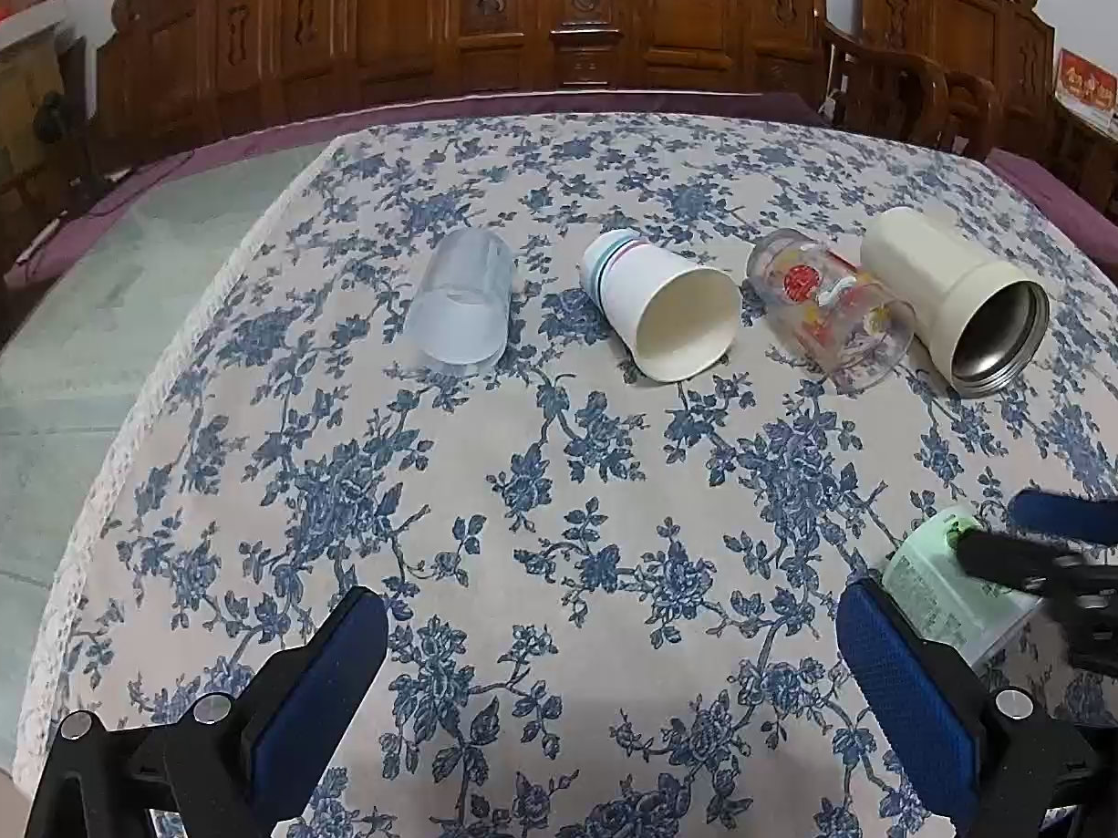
**how long is the white paper cup at 678,310 actually, not in the image
(in mm) Reply in plain English.**
It's 98 mm long.

**The white paper cup at 678,310 — how wide is it in reality? (in mm) Reply in plain English.**
That'd be about 56 mm.

**Quick one: depth of the white paper cup at 678,310? (in mm) Reply in plain English.**
The depth is 294 mm.

